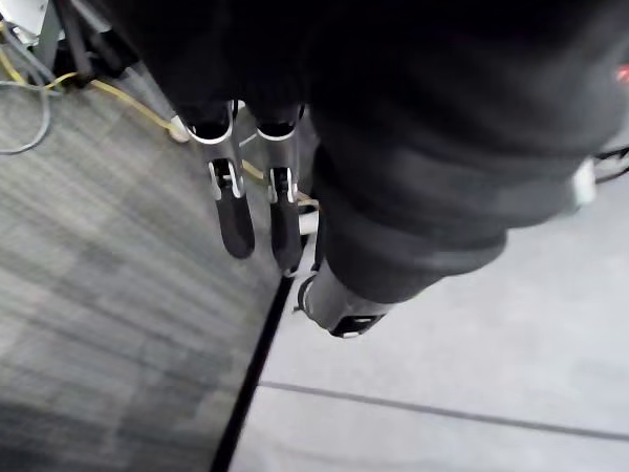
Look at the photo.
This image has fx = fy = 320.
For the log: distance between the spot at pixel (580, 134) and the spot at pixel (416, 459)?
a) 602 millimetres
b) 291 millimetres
a
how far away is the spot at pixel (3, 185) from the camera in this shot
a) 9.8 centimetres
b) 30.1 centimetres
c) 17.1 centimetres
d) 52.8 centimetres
d
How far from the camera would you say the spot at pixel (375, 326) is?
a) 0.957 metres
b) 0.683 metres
b
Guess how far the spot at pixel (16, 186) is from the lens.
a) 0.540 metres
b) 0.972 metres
a
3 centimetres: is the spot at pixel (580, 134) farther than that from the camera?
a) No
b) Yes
b
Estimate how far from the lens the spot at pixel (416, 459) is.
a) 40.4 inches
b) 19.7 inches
b
